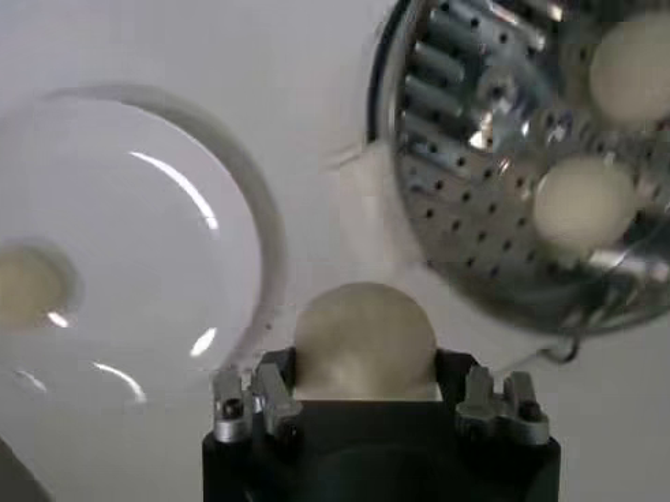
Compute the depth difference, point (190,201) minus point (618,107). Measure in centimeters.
13.5 centimeters.
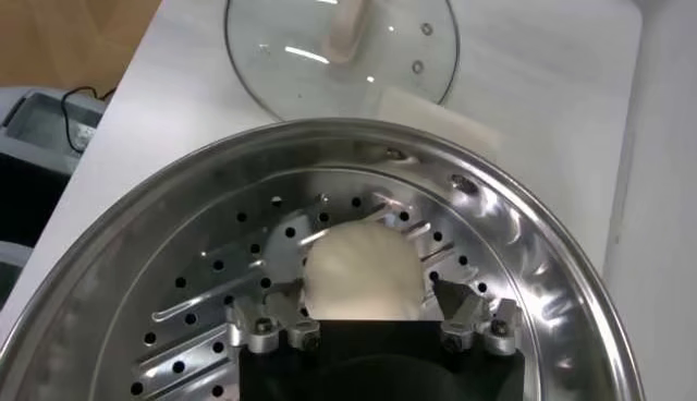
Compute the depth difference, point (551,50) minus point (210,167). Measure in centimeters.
26.3 centimeters.
